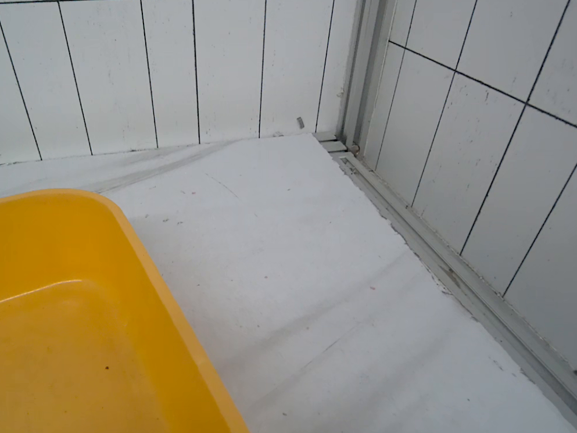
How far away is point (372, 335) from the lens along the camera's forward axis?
244mm

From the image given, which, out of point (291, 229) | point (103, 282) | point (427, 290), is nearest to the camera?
point (103, 282)

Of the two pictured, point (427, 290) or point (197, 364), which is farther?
point (427, 290)

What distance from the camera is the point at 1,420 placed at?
0.165 metres

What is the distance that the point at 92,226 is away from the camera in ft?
0.736

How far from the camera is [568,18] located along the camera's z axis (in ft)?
0.936

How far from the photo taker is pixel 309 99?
19.91 inches

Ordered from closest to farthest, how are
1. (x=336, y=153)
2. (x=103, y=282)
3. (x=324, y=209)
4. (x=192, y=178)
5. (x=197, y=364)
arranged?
(x=197, y=364) → (x=103, y=282) → (x=324, y=209) → (x=192, y=178) → (x=336, y=153)

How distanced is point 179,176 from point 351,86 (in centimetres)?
23.9

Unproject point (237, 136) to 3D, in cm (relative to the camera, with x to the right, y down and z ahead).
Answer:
(-6.7, -9.0, 49.3)

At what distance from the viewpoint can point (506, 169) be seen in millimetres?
334

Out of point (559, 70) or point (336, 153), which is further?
point (336, 153)

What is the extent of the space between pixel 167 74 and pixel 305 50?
0.161m

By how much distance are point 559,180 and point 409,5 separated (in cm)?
22.2

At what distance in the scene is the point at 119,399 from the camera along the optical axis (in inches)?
7.21

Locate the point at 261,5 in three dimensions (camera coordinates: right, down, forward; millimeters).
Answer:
(-33, -206, 437)

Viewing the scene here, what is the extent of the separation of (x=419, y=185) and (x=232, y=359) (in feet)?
0.946

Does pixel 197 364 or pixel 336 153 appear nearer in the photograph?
pixel 197 364

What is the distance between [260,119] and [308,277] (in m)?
0.267

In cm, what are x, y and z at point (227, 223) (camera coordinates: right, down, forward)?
(-5.4, 0.6, 32.7)

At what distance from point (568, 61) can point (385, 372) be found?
220 mm

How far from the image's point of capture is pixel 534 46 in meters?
0.306

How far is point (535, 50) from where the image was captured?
306 millimetres
